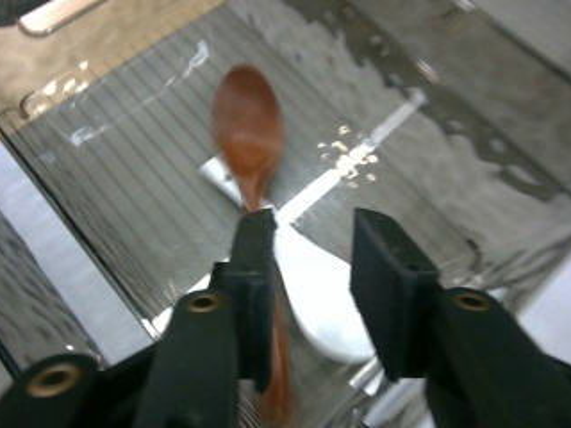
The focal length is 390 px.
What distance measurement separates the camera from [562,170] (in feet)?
0.67

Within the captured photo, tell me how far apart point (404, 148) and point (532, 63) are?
70 mm

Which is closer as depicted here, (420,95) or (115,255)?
(420,95)

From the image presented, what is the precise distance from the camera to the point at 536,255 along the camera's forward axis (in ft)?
0.52

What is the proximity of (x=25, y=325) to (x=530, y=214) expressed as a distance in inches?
8.48

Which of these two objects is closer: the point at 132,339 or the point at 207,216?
the point at 132,339

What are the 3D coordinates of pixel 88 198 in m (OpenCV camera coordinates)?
(-0.112, -0.009, 0.218)

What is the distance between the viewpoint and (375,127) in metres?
0.23

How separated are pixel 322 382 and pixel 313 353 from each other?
0.01 m

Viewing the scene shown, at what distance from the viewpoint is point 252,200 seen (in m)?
0.21

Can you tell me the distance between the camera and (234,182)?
8.70 inches

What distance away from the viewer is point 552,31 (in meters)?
0.27

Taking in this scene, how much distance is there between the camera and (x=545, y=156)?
20.7cm

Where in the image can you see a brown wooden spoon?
(248, 125)

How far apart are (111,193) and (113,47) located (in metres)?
0.10

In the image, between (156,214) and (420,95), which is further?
(156,214)

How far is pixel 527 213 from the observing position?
0.17 metres

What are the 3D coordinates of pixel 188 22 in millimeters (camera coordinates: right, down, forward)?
(-66, -129, 260)
